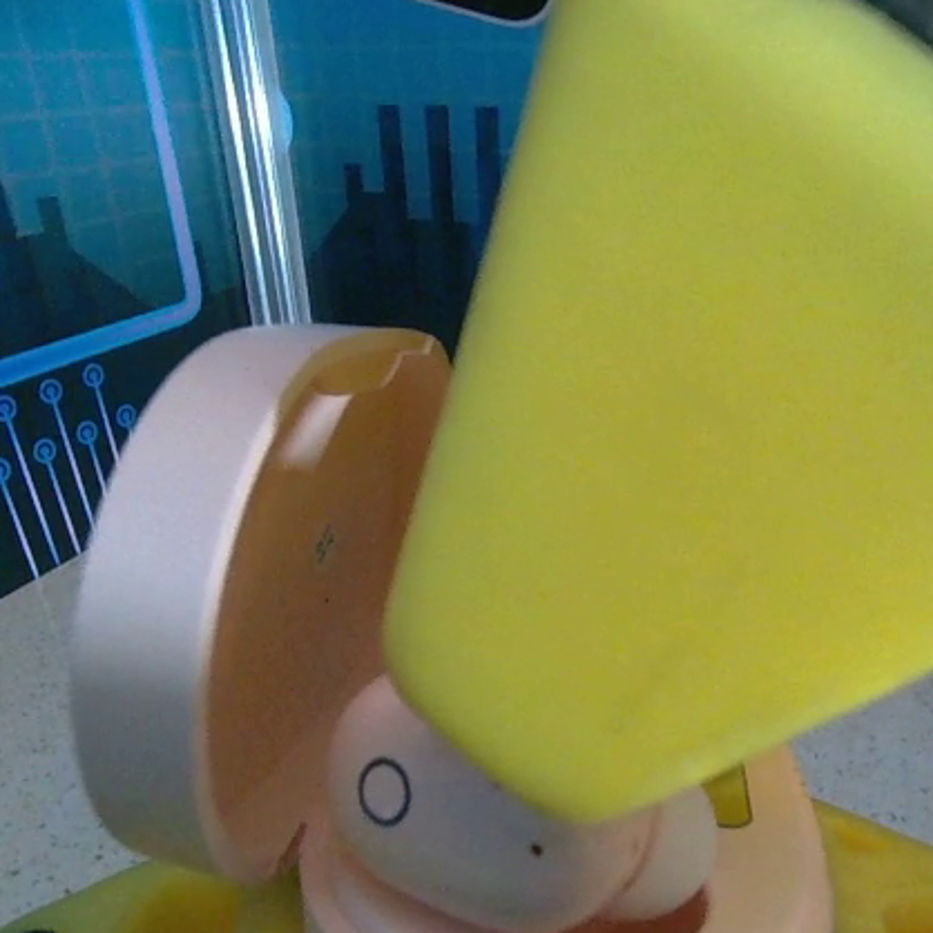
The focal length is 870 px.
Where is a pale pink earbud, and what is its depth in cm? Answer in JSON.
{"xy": [427, 822], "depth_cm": 5.7}
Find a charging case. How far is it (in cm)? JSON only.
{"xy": [224, 572], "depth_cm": 5.2}
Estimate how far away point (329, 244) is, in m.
0.75
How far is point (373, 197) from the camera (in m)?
0.71
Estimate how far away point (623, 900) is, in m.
0.06
